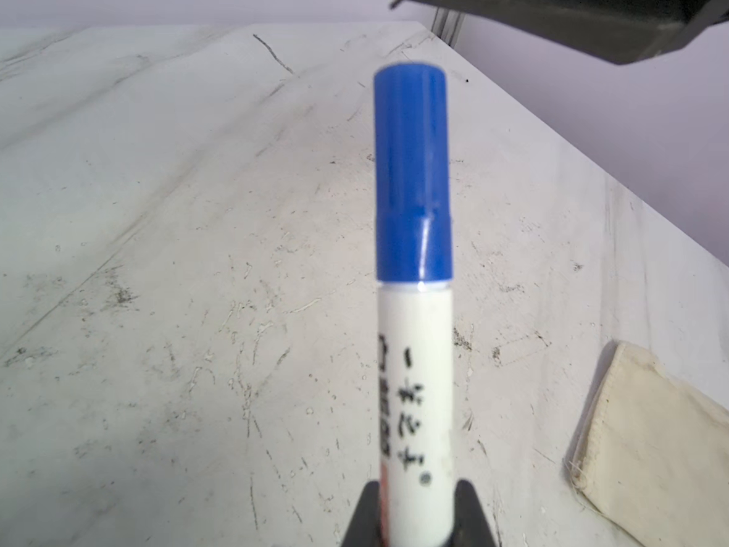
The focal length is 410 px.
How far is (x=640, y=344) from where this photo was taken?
0.301 metres

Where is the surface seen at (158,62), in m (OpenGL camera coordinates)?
(-0.168, 0.166, -0.375)

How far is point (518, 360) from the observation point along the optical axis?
26.7cm

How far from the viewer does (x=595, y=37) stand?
95 millimetres

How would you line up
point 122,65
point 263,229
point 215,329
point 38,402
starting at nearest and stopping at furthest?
point 38,402
point 215,329
point 263,229
point 122,65

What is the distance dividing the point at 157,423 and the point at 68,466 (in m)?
0.032

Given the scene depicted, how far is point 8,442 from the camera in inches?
7.45

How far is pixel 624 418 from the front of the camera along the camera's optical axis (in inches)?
9.72

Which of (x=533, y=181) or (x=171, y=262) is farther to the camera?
(x=533, y=181)

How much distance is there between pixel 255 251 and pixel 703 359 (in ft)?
1.161

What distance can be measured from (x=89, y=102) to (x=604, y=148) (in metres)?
0.546

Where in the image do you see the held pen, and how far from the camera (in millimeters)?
[416,373], 64 millimeters

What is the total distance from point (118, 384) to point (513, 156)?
0.389m

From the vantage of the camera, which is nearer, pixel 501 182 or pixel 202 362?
pixel 202 362

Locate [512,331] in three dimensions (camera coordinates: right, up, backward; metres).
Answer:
(0.105, -0.038, -0.281)

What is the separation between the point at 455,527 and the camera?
6.8 centimetres

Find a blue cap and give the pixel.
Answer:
[412,175]

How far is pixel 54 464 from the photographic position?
187 millimetres

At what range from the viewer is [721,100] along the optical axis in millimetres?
406
